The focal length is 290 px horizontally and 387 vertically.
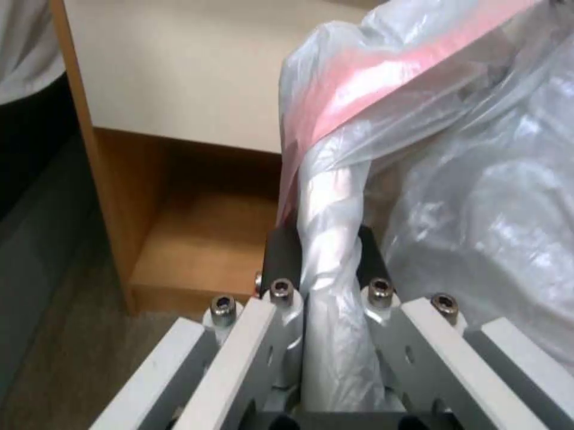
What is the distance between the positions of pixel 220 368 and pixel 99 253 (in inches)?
23.45

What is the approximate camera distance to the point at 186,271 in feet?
1.658

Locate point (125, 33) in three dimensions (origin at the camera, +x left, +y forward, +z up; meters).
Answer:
(0.153, 0.272, 0.130)

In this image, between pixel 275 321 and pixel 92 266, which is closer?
pixel 275 321

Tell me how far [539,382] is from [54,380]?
0.568 m

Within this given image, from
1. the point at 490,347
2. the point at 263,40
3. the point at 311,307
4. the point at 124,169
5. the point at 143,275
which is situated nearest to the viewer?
the point at 490,347

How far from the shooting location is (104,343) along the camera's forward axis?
1.553ft

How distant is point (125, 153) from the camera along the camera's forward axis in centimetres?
40.6

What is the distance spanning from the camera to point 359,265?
0.362 feet

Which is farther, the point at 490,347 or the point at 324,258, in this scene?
the point at 324,258

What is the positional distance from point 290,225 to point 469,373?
0.081 m

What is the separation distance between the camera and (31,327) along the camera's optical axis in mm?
448

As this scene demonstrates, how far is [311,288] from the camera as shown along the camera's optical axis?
0.334 ft

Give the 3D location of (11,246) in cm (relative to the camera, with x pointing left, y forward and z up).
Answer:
(36.3, 38.1, -3.0)

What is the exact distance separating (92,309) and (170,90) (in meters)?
0.368

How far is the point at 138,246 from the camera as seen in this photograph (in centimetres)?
49.9

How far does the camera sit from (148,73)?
0.957 ft

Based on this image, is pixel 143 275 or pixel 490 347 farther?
pixel 143 275

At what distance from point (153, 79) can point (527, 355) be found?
324mm

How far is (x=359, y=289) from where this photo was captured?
10.3 cm

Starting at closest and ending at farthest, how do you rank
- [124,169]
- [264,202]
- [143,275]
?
[124,169] < [143,275] < [264,202]

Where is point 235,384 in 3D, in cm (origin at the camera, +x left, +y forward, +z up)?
(1.2, 6.6, -2.9)
